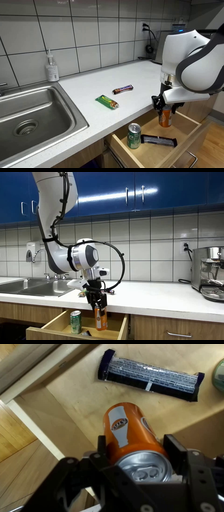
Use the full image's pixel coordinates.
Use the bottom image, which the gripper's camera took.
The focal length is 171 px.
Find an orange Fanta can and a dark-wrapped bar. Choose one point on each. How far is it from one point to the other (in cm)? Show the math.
Orange Fanta can: pixel (132, 424), depth ≈ 16.5 cm
Dark-wrapped bar: pixel (150, 379), depth ≈ 25.0 cm
Offset across the image ≈ 8.0 cm
Depth offset = 25.0 - 16.5 = 8.5 cm
Total distance = sqrt(offset across the image^2 + depth offset^2) = sqrt(8.0^2 + 8.5^2) = 11.7 cm
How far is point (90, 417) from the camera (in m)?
0.307
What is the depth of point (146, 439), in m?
0.145
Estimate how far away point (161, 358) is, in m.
0.255
